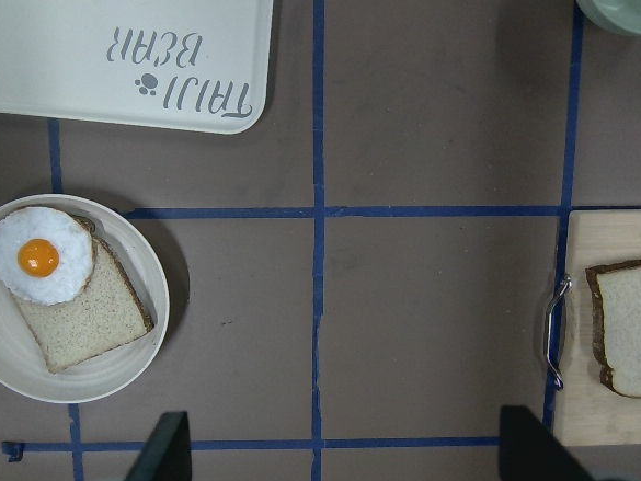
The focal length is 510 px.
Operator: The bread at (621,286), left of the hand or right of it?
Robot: Right.
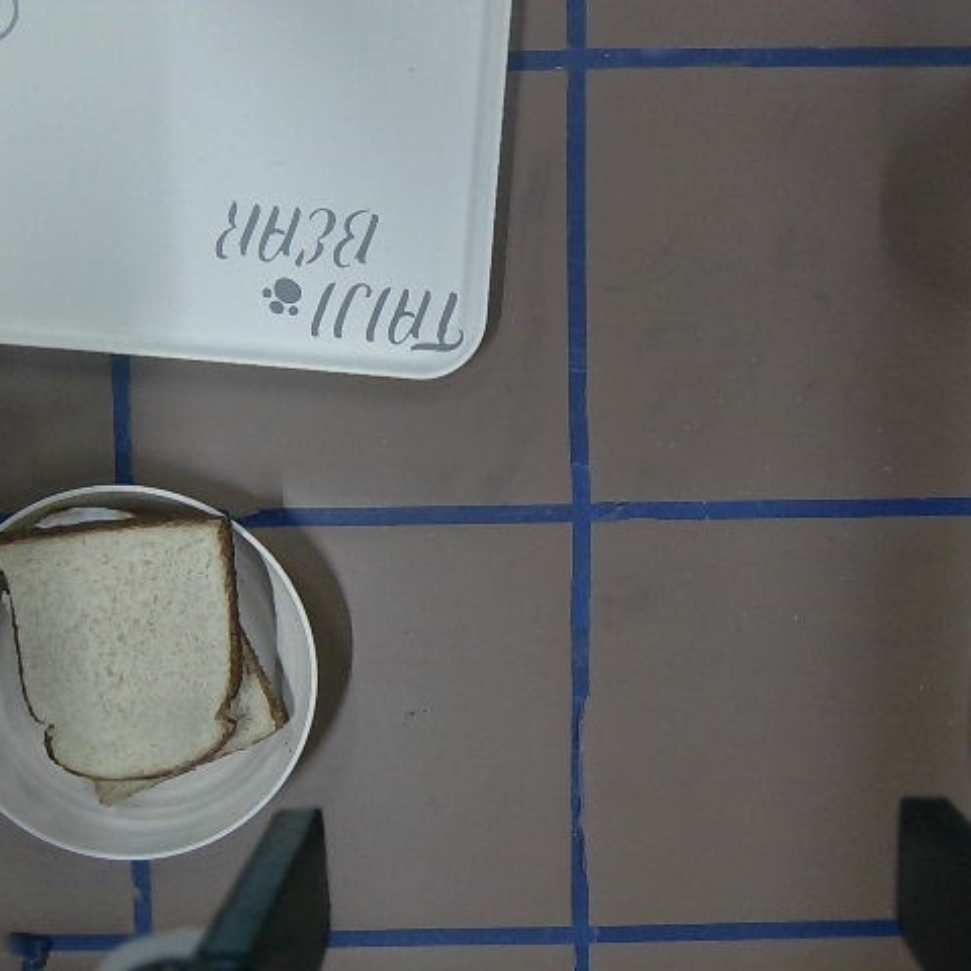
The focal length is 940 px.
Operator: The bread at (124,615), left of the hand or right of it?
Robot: Left.
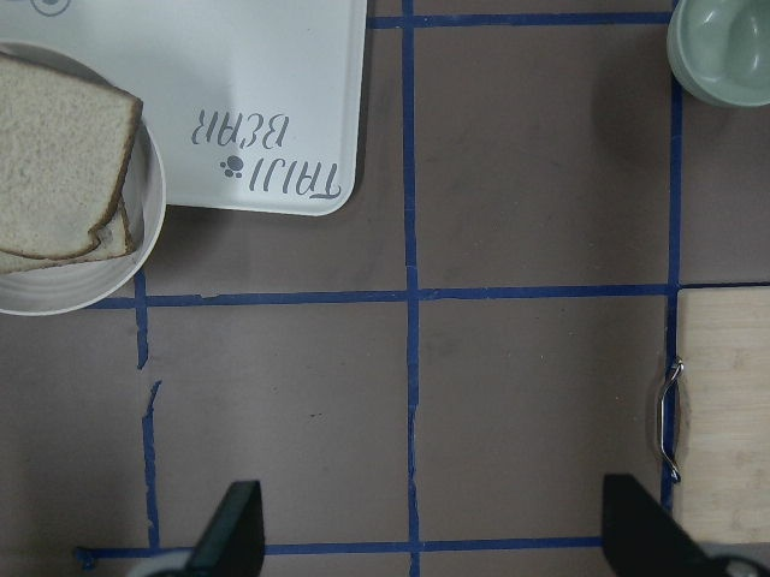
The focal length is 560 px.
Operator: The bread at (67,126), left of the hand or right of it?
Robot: Left.
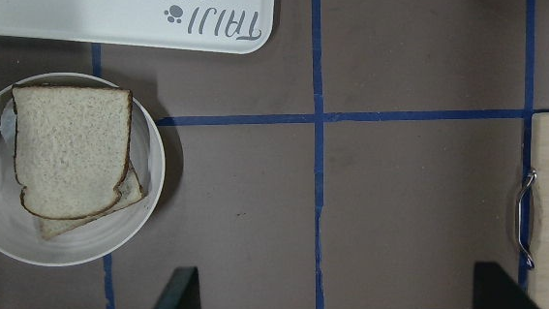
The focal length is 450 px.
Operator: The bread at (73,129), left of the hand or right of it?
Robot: Left.
